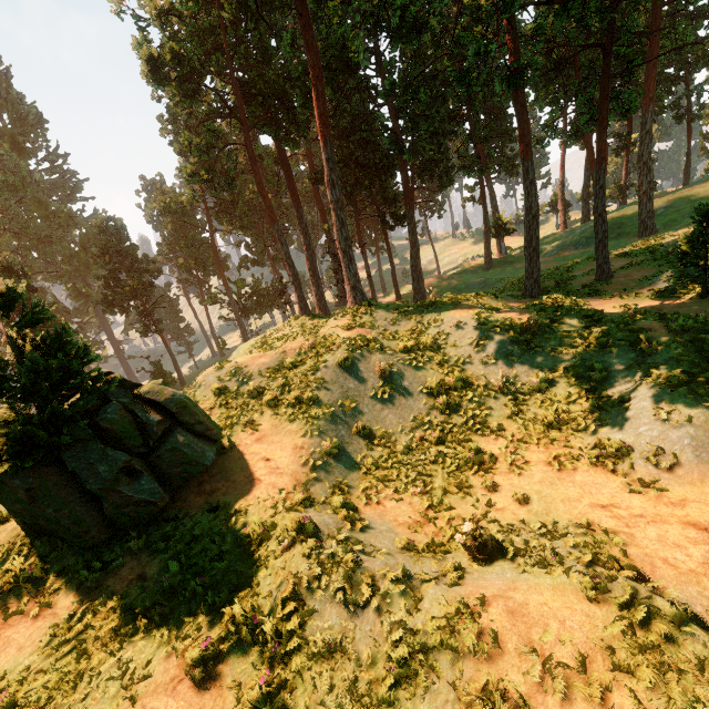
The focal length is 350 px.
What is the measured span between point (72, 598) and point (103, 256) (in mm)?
48855

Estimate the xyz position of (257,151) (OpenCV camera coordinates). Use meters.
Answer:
(-11.78, -24.71, 43.09)

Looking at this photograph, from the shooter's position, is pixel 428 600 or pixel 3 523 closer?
pixel 428 600

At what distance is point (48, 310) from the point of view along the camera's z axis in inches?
315

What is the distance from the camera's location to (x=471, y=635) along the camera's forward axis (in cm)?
511

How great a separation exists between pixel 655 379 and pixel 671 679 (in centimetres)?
756

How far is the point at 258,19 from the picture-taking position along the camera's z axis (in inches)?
954

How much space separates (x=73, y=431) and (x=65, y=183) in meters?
75.7

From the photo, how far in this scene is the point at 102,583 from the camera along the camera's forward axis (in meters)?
7.76

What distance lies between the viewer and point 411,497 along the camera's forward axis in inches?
375

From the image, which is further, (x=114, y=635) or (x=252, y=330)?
(x=252, y=330)

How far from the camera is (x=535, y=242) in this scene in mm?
20094

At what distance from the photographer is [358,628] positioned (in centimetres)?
580

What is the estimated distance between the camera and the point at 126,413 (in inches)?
353

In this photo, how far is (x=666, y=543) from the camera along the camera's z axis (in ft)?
20.9

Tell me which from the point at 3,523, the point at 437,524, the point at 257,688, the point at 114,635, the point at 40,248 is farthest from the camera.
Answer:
the point at 40,248

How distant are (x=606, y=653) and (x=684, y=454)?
5185mm

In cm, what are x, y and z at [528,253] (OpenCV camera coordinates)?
(1001, -581, 2033)

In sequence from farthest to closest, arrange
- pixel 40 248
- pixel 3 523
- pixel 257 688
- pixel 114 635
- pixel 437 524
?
pixel 40 248, pixel 3 523, pixel 437 524, pixel 114 635, pixel 257 688

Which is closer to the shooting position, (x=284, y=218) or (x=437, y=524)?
(x=437, y=524)

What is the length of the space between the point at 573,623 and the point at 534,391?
7.95 m

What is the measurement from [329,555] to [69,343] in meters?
7.74

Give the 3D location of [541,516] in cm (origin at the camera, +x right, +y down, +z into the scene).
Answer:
(412, 358, 782)
